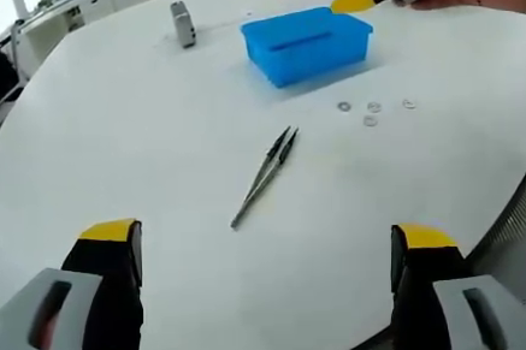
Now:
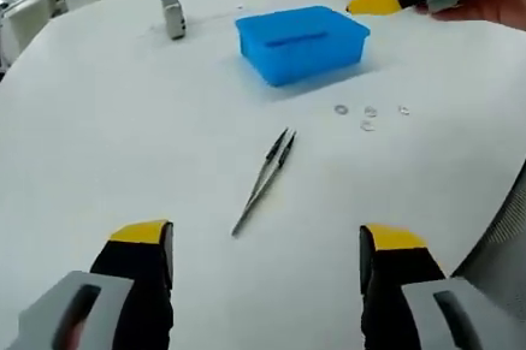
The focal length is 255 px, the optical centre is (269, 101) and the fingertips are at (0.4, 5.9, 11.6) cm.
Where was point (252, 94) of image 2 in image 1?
[258, 96]
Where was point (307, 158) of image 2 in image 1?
[310, 154]
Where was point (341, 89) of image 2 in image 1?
[344, 87]
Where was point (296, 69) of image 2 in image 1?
[301, 69]
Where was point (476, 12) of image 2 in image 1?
out of view
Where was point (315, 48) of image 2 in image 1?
[319, 49]
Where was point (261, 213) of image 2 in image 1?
[262, 207]
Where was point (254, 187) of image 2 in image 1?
[254, 182]
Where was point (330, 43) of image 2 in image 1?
[334, 43]
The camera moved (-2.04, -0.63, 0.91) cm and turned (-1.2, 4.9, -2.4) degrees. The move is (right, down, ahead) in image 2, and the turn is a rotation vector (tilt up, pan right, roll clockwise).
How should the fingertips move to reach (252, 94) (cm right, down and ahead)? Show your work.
Match in image 1: (258, 96)
Lens distortion: small
Corrected for the turn = (258, 96) rotated by (1.2, -4.9, 2.4) degrees = (236, 90)
Disparity in x = 236 − 252 = -16 px
Pixels from centre = 236 − 269 = -33 px
Depth = (focal length × move right − pixels from centre × move ahead) / disparity = (255 × (-2.04) − (-33) × 0.91) / (-16) = (-520.2 − (-30.03)) / (-16) = -490.17 / (-16) = 30.6 cm
Right of the camera = (x − centre x) × depth / focal length = (252 − 269) × 30.6 / 255 = -2.0 cm
Down from the camera = (y − centre y) × depth / focal length = (94 − 101) × 30.6 / 255 = -0.8 cm
Offset = (right, down, depth) − fingertips = (-2.0, -0.8, 30.6) − (0.4, 5.9, 11.6) = (-2.4, -6.7, 19.0) cm
Between the fingers? no
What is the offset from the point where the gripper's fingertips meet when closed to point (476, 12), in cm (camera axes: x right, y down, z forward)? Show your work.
Match in image 1: out of view, so can't triangulate
Depth ≈ 15.8 cm
Right of the camera ≈ 18.2 cm
Down from the camera ≈ -7.8 cm
Offset = (right, down, depth) − fingertips = (18.2, -7.8, 15.8) − (0.4, 5.9, 11.6) = (17.8, -13.7, 4.2) cm
Between the fingers? no
